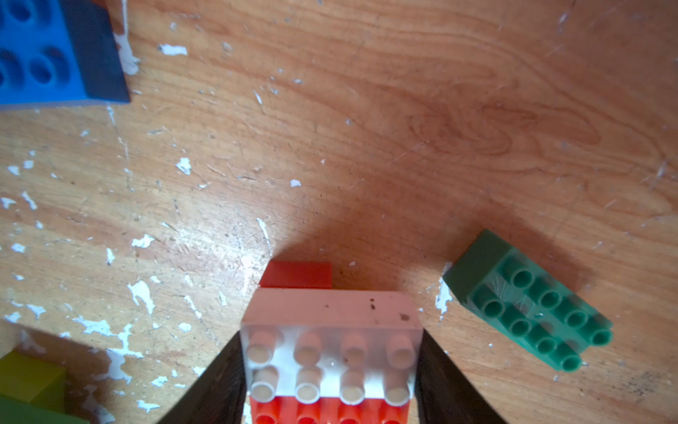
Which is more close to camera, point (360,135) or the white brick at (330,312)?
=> white brick at (330,312)
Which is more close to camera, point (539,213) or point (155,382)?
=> point (539,213)
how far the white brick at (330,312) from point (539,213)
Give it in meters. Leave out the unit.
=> 0.108
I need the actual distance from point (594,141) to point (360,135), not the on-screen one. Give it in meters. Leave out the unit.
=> 0.103
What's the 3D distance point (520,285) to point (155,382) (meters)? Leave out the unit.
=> 0.202
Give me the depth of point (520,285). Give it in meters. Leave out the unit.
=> 0.097
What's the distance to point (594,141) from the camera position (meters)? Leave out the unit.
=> 0.104
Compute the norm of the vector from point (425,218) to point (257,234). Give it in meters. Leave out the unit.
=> 0.082
